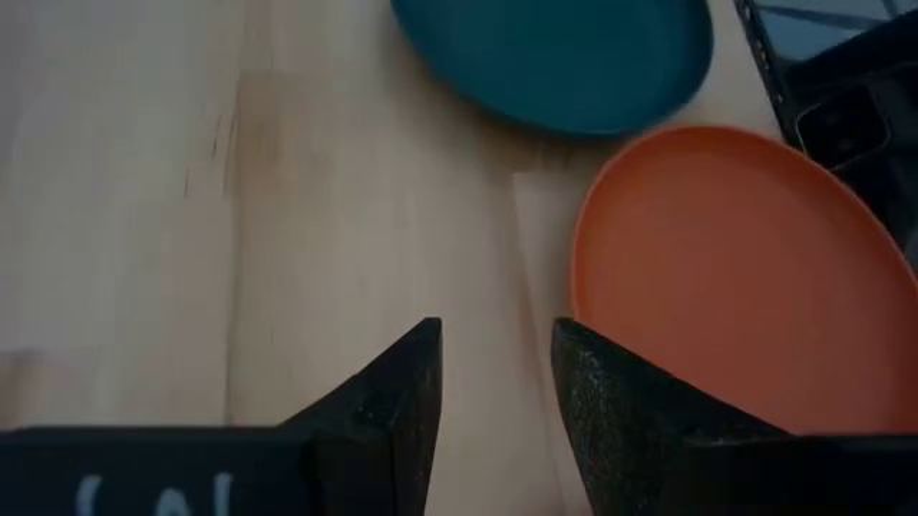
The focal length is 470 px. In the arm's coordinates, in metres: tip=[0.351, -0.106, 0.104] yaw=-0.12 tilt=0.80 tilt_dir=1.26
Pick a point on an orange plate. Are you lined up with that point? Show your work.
Orange plate: pixel (732, 273)
Spot straight below the gripper: (440, 405)
Gap right in the picture ≈ 0.166 m
Gap up in the picture ≈ 0.075 m
Picture right, in the arm's axes = (cos(yaw), sin(yaw)) = (cos(-0.12), sin(-0.12)) = (0.993, -0.120)
Picture up, in the arm's axes = (-sin(yaw), cos(yaw)) = (0.120, 0.993)
Move = gap right · picture right + gap up · picture up = 0.166 · (0.993, -0.120) + 0.075 · (0.120, 0.993) = (0.174, 0.055) m
Target = tip + move = (0.351, -0.106) + (0.174, 0.055) = (0.525, -0.051) m
Length of the move = √(0.174² + 0.055²) = 0.182 m
Lined up (within 0.02 m)? 0.182 ≥ 0.02, so no
